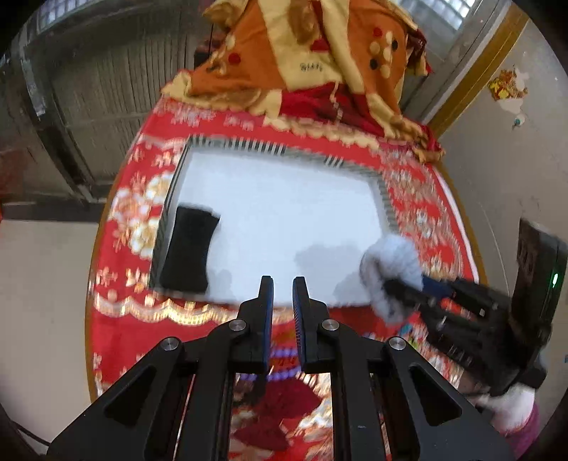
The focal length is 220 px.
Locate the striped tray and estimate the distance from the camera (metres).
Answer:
[381, 198], 0.350 metres

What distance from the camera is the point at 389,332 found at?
0.270m

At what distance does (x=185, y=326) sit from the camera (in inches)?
8.40

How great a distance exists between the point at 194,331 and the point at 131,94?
80.2 cm

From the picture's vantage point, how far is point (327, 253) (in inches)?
11.66

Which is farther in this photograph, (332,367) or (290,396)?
(290,396)

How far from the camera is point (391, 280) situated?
0.553ft

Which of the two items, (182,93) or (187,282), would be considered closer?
(187,282)

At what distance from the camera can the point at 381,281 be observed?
0.573ft

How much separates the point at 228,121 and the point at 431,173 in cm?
54.4

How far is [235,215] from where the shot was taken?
0.285 m

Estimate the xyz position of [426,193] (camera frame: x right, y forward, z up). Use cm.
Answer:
(35.3, 44.2, 9.3)

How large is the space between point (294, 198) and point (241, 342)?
0.877 ft

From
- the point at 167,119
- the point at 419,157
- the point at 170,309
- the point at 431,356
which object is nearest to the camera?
the point at 170,309

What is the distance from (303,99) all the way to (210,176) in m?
0.272

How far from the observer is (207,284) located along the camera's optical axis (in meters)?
0.239

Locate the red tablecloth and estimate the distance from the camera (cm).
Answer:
[116,319], 18.6 cm

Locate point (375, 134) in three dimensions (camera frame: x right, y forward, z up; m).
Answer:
(0.234, 0.472, 0.243)

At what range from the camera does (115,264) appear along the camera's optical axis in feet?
0.686
